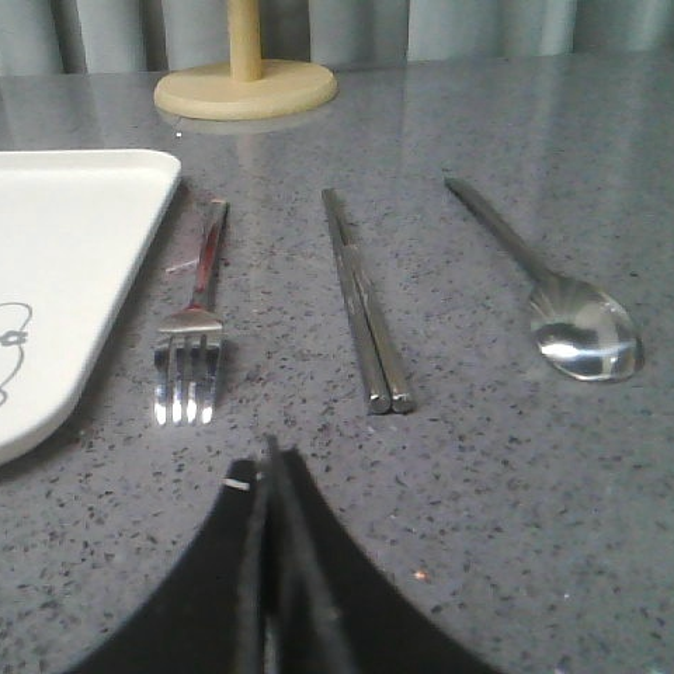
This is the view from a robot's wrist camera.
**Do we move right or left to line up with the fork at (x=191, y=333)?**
left

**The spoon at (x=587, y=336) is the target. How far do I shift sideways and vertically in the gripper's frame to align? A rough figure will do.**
11 cm right / 2 cm down

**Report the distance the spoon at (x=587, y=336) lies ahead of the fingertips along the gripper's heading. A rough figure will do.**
14 cm

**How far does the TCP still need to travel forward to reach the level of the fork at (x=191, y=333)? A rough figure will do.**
13 cm

